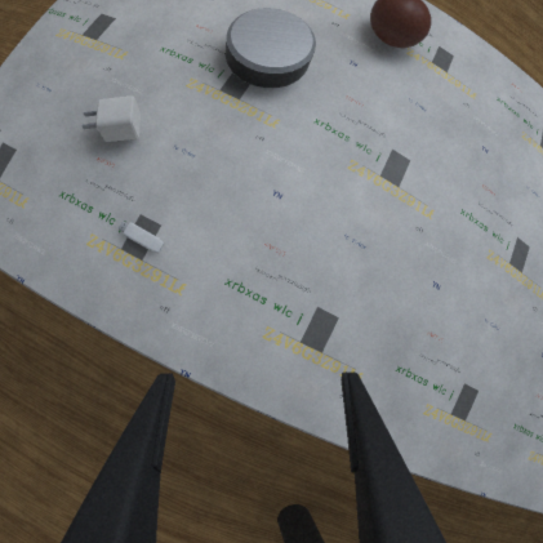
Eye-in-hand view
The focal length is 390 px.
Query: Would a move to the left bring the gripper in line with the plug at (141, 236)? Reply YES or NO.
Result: YES.
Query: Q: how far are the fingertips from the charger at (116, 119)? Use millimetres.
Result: 265 millimetres.
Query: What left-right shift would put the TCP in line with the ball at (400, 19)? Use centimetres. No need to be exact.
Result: 13 centimetres to the right.
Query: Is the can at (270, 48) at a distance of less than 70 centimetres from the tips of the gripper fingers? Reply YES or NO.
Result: YES.
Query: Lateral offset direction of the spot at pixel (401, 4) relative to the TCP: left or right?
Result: Right.
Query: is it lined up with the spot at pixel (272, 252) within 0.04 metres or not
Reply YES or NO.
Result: NO.
